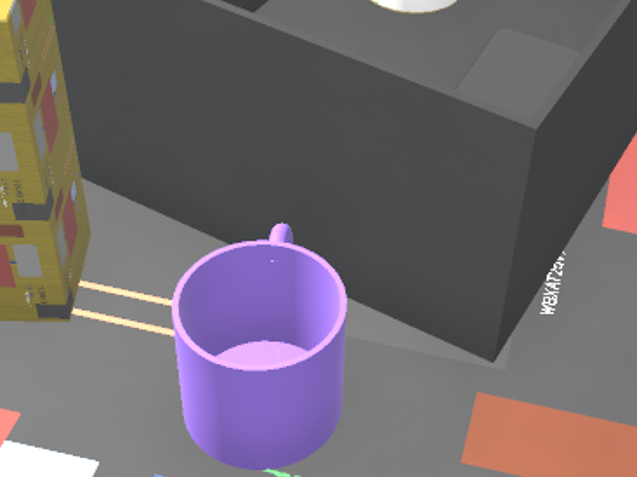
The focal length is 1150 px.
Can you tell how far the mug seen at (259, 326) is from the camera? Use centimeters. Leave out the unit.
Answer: 63.3
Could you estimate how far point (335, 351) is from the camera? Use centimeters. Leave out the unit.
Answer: 55.6
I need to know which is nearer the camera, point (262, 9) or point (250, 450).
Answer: point (250, 450)
